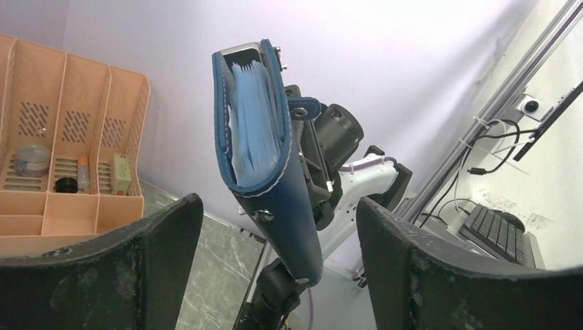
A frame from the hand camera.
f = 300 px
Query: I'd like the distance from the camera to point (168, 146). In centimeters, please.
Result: 82.5 cm
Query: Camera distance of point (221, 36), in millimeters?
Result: 702 mm
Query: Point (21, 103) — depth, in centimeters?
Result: 65.2 cm
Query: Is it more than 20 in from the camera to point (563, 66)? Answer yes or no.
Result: yes
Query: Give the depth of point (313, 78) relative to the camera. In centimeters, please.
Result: 72.5 cm
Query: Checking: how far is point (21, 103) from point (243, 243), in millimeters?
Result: 599 mm
